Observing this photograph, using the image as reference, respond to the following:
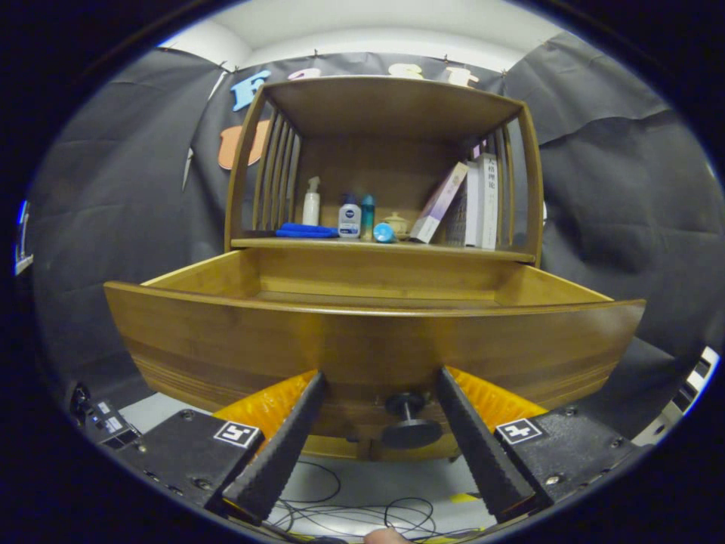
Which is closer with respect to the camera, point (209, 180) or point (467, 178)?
point (467, 178)

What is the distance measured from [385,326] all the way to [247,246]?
0.324 metres

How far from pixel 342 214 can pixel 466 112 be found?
452 millimetres

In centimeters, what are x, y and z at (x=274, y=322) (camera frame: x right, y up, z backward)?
(-5.0, -3.2, -12.9)

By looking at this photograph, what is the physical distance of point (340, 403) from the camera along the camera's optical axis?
0.469ft

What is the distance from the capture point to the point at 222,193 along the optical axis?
0.948 m

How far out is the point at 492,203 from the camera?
1.586 ft

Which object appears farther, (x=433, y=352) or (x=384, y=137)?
(x=384, y=137)

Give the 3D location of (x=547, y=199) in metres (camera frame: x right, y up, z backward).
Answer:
(0.778, 0.361, -0.761)

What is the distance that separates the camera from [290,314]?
0.127 m

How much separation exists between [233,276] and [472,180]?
56.0 centimetres

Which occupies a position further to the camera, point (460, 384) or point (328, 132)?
point (328, 132)

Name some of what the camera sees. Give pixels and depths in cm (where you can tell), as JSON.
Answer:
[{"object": "white spray bottle", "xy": [311, 202], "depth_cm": 63.9}, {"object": "dark round knob", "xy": [409, 423]}, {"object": "small white-and-blue bottle", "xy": [349, 220], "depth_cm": 64.6}, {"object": "countertop", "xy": [381, 245], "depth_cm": 35.6}]

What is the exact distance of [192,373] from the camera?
0.144m

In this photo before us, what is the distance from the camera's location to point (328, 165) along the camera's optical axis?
0.664 m

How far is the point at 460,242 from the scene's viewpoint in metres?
0.565

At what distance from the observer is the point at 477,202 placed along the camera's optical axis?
51.5cm

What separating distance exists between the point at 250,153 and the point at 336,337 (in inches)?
16.59
